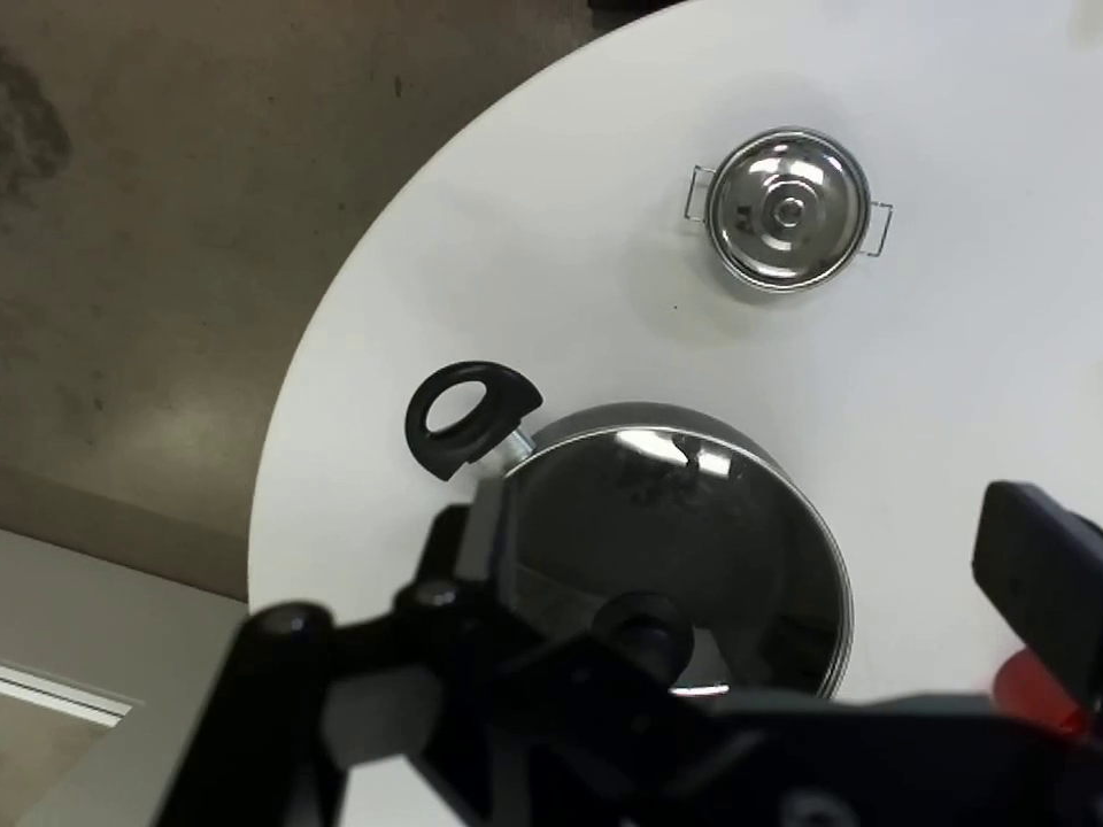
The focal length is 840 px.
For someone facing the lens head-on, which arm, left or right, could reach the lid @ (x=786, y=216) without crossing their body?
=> left
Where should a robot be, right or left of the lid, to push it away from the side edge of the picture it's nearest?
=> right
